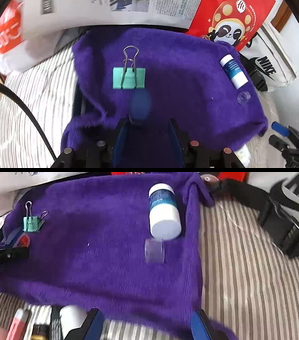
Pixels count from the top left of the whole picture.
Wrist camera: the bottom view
how wide the white bottle at pixel (163, 212) is? [inches] Number only. -> 1.4
How far does the camera sit from the white bottle at pixel (163, 212)? [inches] Number only. -> 8.0
